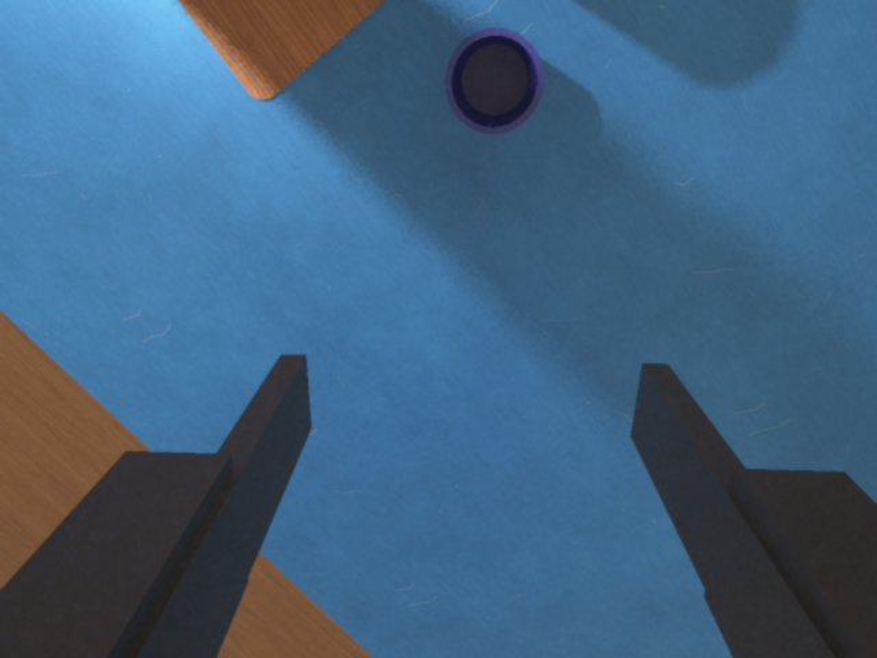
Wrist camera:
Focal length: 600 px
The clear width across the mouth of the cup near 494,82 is 43 mm.
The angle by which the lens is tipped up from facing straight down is 24 deg.
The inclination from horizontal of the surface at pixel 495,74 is 0 deg.
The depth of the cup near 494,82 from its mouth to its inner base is 42 mm.
